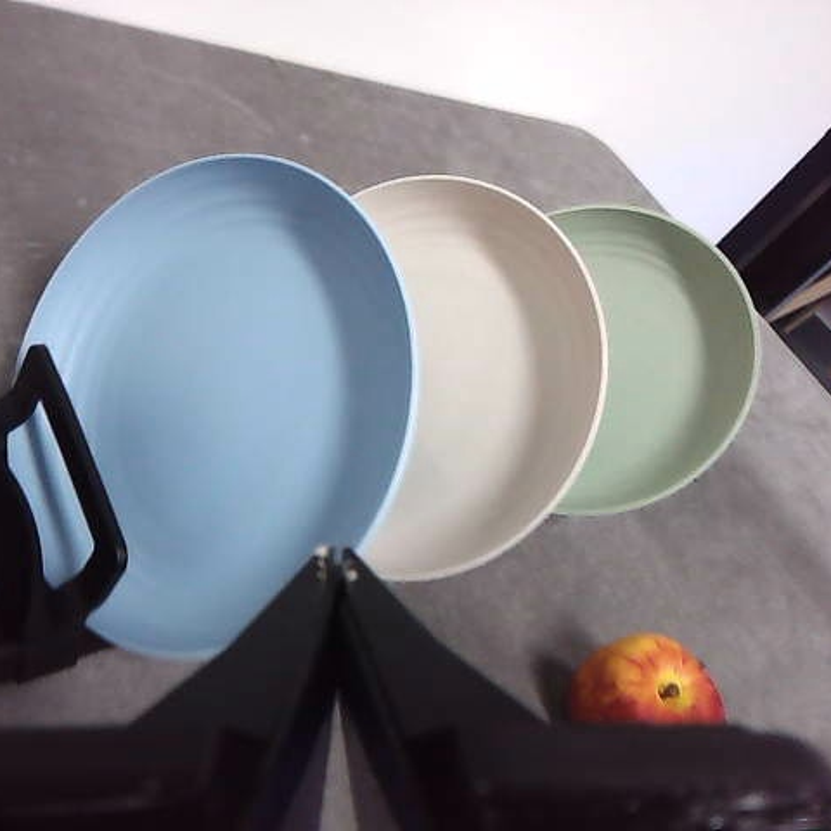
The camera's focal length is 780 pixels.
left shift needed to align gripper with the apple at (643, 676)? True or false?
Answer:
false
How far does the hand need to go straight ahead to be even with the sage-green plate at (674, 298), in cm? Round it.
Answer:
~38 cm
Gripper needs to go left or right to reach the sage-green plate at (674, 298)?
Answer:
right
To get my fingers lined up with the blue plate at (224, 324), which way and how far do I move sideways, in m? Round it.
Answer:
0.05 m left
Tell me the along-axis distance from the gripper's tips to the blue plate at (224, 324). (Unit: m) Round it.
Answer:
~0.22 m
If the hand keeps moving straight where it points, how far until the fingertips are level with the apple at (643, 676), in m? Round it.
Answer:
~0.21 m
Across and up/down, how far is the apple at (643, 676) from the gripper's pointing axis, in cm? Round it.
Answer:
16 cm right and 19 cm down
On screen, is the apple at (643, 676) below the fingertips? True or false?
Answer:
true
